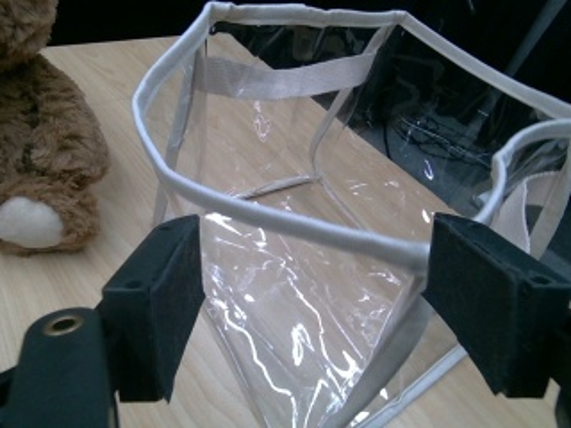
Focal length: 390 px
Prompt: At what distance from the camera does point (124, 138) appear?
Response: The camera is 43.2 cm from point (124, 138).

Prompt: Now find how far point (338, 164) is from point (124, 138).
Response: Around 25.6 cm.

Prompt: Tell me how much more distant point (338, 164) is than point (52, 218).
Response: 21.0 cm.

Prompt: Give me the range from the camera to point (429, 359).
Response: 32.9 cm, roughly.

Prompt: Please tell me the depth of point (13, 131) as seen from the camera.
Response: I'd say 28.9 cm.

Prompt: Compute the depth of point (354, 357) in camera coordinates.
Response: I'd say 31.4 cm.

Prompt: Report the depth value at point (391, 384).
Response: Roughly 30.6 cm from the viewpoint.

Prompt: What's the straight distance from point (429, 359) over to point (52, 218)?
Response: I get 32.1 cm.

